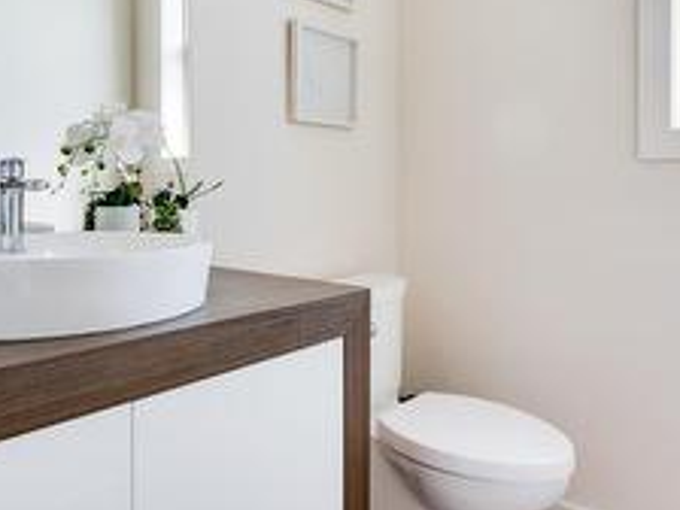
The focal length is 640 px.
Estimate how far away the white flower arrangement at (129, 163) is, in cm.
130.4
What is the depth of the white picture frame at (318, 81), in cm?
186.2
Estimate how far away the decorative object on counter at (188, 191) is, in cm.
142.0
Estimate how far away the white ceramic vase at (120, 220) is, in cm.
129.4
